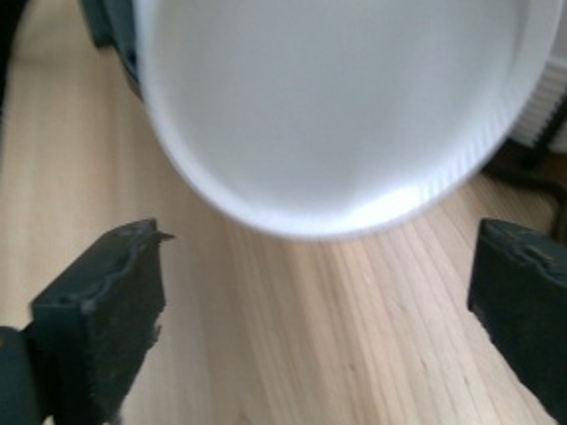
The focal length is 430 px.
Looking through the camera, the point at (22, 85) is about 31.2 cm away.
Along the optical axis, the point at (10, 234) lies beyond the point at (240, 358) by 5.4 cm.
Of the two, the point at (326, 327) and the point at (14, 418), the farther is the point at (326, 327).
